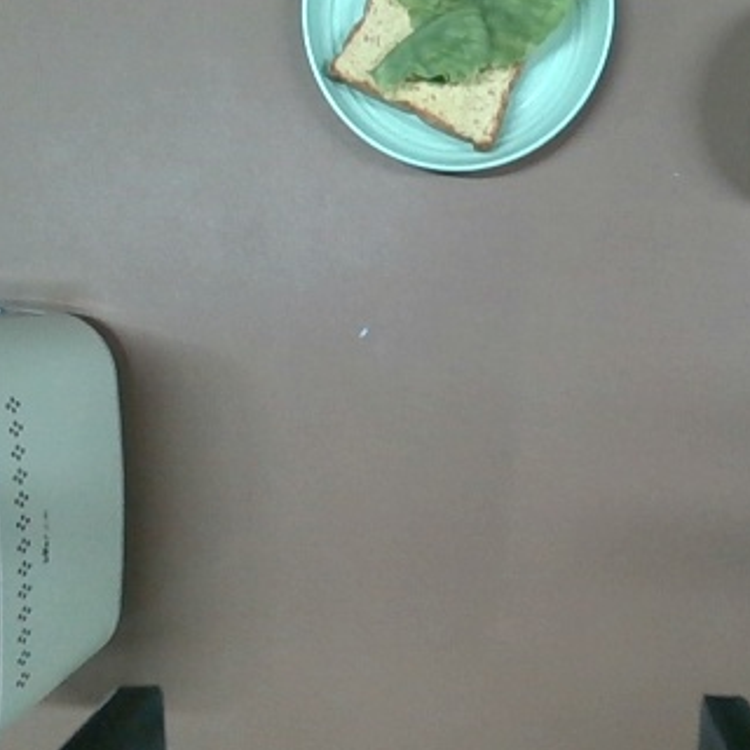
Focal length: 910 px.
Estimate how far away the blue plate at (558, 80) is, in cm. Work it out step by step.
Actual size ≈ 19.7 cm
Edges: (303, 10), (612, 10)
Size in the image = 612 - 303 = 309 px
Distance = focal length * actual size / size in the image = 910 * 19.7 / 309 = 58.0 cm
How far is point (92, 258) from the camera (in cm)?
62.4
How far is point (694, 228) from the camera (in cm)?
60.4
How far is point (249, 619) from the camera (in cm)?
65.1
